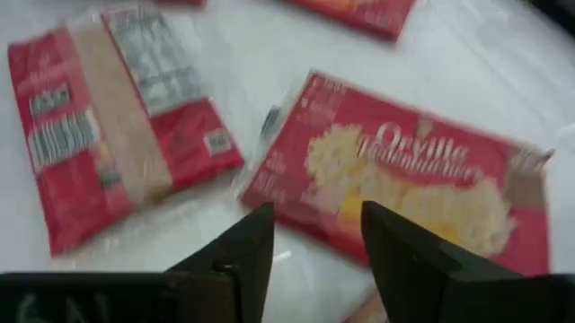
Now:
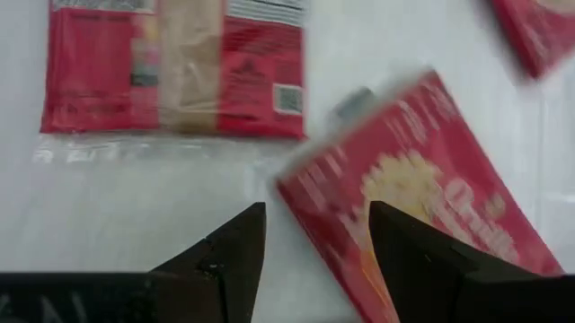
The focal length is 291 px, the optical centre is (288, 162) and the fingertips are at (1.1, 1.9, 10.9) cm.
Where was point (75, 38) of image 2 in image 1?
[55, 183]
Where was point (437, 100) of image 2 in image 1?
[327, 86]
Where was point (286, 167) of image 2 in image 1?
[245, 188]
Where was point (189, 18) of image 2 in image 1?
[126, 131]
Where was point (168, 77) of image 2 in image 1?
[126, 171]
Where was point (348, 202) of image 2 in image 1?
[303, 184]
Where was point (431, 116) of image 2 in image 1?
[330, 98]
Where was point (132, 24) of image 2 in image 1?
[90, 154]
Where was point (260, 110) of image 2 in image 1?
[201, 159]
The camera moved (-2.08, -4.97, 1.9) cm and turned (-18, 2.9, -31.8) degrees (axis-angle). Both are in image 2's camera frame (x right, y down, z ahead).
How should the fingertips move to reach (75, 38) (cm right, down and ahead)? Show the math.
In image 1: (55, 183)
Lens distortion: small
With the camera's turn undone = (55, 183) rotated by (18, -2.9, 31.8) degrees = (59, -59)
Disparity in y = -59 - 38 = -97 px
Pixels from centre = -59 - 162 = -221 px
Depth = (focal length * move down - pixels from centre * move ahead) / disparity = (291 * (-4.97) - (-221) * 1.9) / (-97) = (-1446.27 - (-419.9)) / (-97) = -1026.37 / (-97) = 10.6 cm
Right of the camera: about -7.9 cm
Down from the camera: about -4.6 cm
From the fingertips = (right, down, depth) - fingertips = (-7.9, -4.6, 10.6) - (1.1, 1.9, 10.9) = (-9.0, -6.5, -0.3) cm
Would the fingertips close on that exact spot? no
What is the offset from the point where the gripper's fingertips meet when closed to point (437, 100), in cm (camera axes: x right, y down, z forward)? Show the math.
In image 1: (327, 86)
Lens distortion: small
With the camera's turn undone = (327, 86) rotated by (18, -2.9, 31.8) degrees = (382, 16)
Disparity in y = 16 - 100 = -84 px
Pixels from centre = 16 - 162 = -146 px
Depth = (focal length * move down - pixels from centre * move ahead) / disparity = (291 * (-4.97) - (-146) * 1.9) / (-84) = (-1446.27 - (-277.4)) / (-84) = -1168.87 / (-84) = 13.9 cm
Right of the camera = (x - centre x) * depth / focal length = (437 - 288) * 13.9 / 291 = 7.1 cm
Down from the camera = (y - centre y) * depth / focal length = (100 - 162) * 13.9 / 291 = -3.0 cm
From the fingertips = (right, down, depth) - fingertips = (7.1, -3.0, 13.9) - (1.1, 1.9, 10.9) = (6.0, -4.9, 3.0) cm
Would the fingertips close on that exact spot? no
